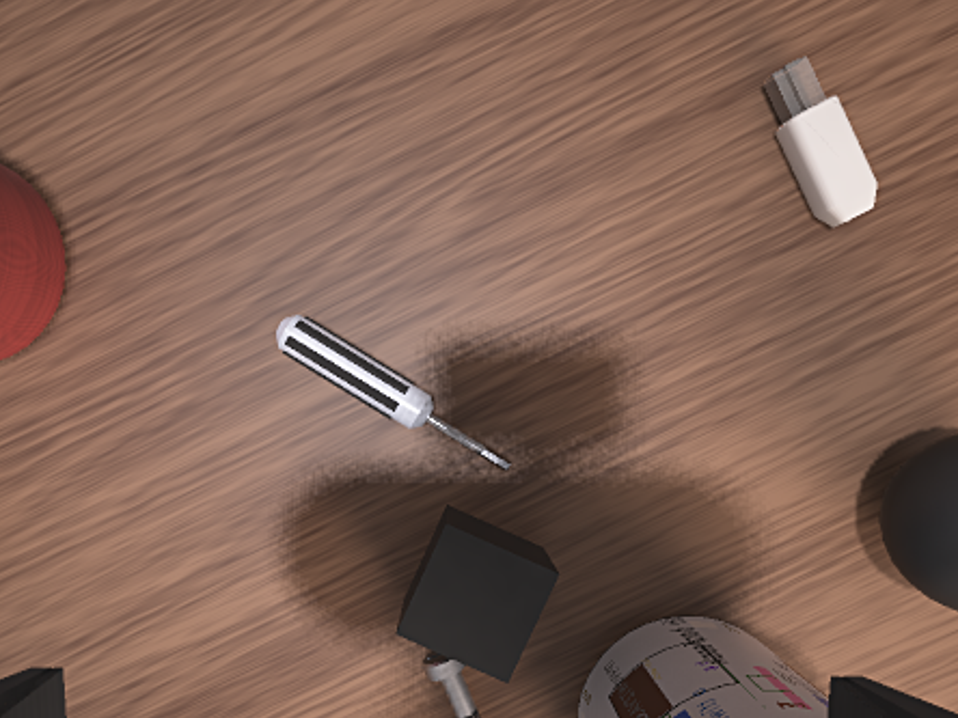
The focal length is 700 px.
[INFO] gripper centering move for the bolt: 0.6 cm to the right / 6.6 cm down
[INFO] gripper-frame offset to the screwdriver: 2.5 cm to the left / 4.4 cm up / 12.9 cm forward
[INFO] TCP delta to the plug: 11.5 cm to the right / 11.5 cm up / 13.2 cm forward
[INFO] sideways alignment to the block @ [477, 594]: 0.9 cm to the right
